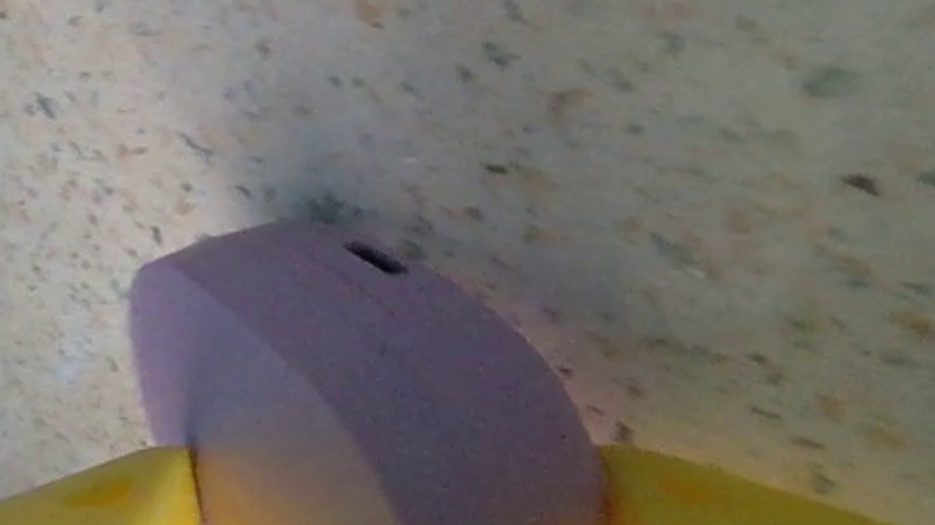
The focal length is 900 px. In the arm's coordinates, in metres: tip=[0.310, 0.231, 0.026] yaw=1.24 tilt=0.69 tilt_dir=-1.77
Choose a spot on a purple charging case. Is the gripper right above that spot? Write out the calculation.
Purple charging case: at (376, 406)
Where the gripper would land: (392, 493)
Gap right in the image ≈ 0.005 m
Gap up in the image ≈ 0.023 m
Image right, in the arm's axes = (cos(yaw), sin(yaw)) = (cos(1.24), sin(1.24)) = (0.325, 0.946)
Image up, in the arm's axes = (-sin(yaw), cos(yaw)) = (-0.946, 0.325)
Move = gap right · image right + gap up · image up = 0.005 · (0.325, 0.946) + 0.023 · (-0.946, 0.325) = (-0.020, 0.012) m
Goal = tip + move = (0.310, 0.231) + (-0.020, 0.012) = (0.290, 0.243) m
Length of the move = √((-0.020)² + 0.012²) = 0.023 m
Lined up (within 0.02 m)? 0.023 ≥ 0.02, so no
